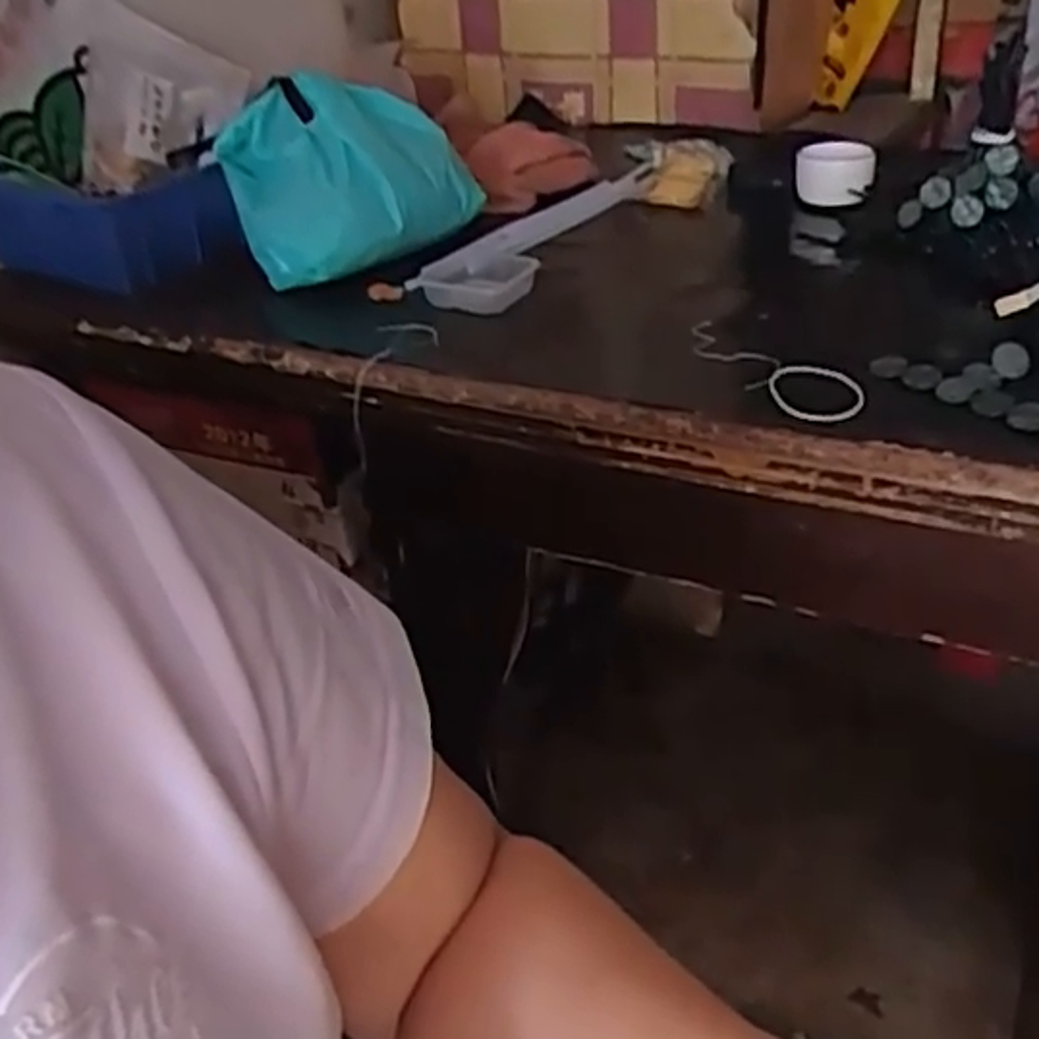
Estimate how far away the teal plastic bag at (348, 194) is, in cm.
91.0
